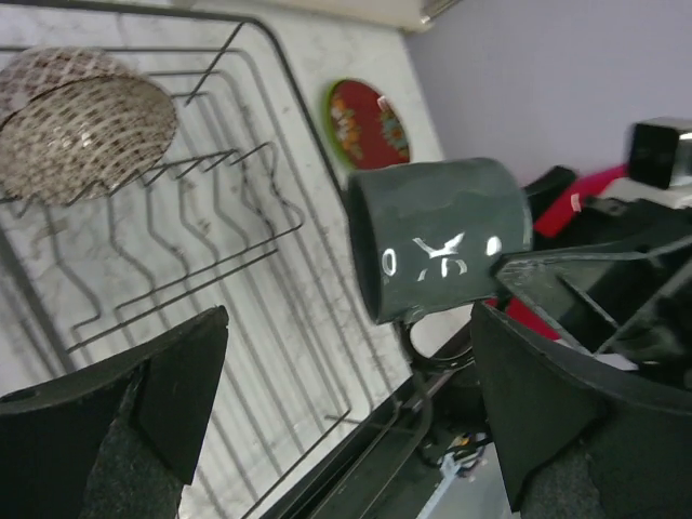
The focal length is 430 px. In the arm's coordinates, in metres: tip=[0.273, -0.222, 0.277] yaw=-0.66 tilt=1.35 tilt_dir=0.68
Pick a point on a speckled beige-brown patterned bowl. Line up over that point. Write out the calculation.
Speckled beige-brown patterned bowl: at (84, 123)
Going straight down, the gripper lands at: (106, 376)
Offset right in the image ≈ -0.071 m
Offset up in the image ≈ 0.132 m
Image right, in the arm's axes = (cos(yaw), sin(yaw)) = (cos(-0.66), sin(-0.66)) = (0.790, -0.613)
Image up, in the arm's axes = (-sin(yaw), cos(yaw)) = (0.613, 0.790)
Move = offset right · image right + offset up · image up = -0.071 · (0.790, -0.613) + 0.132 · (0.613, 0.790) = (0.025, 0.148) m
Goal = tip + move = (0.273, -0.222) + (0.025, 0.148) = (0.298, -0.074) m
Length of the move = √(0.025² + 0.148²) = 0.150 m
Lined up already (within 0.02 m)? 0.150 ≥ 0.02, so no
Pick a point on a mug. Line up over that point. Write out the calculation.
Mug: at (430, 226)
Going straight down, the gripper lands at: (106, 376)
Offset right in the image ≈ 0.056 m
Offset up in the image ≈ 0.054 m
Image right, in the arm's axes = (cos(yaw), sin(yaw)) = (cos(-0.66), sin(-0.66)) = (0.790, -0.613)
Image up, in the arm's axes = (-sin(yaw), cos(yaw)) = (0.613, 0.790)
Move = offset right · image right + offset up · image up = 0.056 · (0.790, -0.613) + 0.054 · (0.613, 0.790) = (0.077, 0.008) m
Goal = tip + move = (0.273, -0.222) + (0.077, 0.008) = (0.350, -0.214) m
Length of the move = √(0.077² + 0.008²) = 0.077 m
Lined up already (within 0.02 m)? 0.077 ≥ 0.02, so no
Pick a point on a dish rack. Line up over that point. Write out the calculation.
Dish rack: at (231, 224)
Going straight down, the gripper lands at: (106, 376)
Offset right in the image ≈ 0.086 m
Offset up in the image ≈ 0.155 m
Image right, in the arm's axes = (cos(yaw), sin(yaw)) = (cos(-0.66), sin(-0.66)) = (0.790, -0.613)
Image up, in the arm's axes = (-sin(yaw), cos(yaw)) = (0.613, 0.790)
Move = offset right · image right + offset up · image up = 0.086 · (0.790, -0.613) + 0.155 · (0.613, 0.790) = (0.163, 0.070) m
Goal = tip + move = (0.273, -0.222) + (0.163, 0.070) = (0.436, -0.152) m
Length of the move = √(0.163² + 0.070²) = 0.177 m
Lined up already (within 0.02 m)? 0.177 ≥ 0.02, so no
